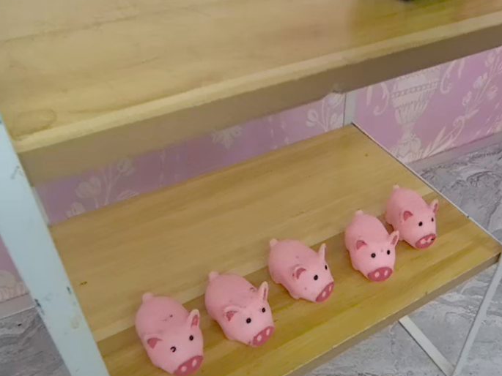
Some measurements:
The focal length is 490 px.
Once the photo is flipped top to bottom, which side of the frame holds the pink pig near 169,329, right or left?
left
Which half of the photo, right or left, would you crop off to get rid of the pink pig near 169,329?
left
